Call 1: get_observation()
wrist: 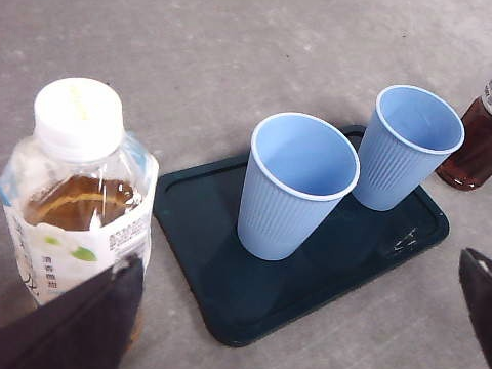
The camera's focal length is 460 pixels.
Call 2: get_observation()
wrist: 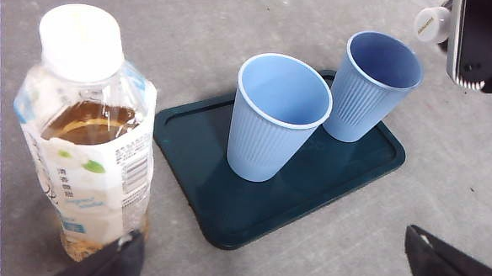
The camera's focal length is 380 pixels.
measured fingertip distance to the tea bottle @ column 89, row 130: 10.7 centimeters.
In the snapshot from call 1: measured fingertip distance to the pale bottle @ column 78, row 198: 11.2 centimeters.
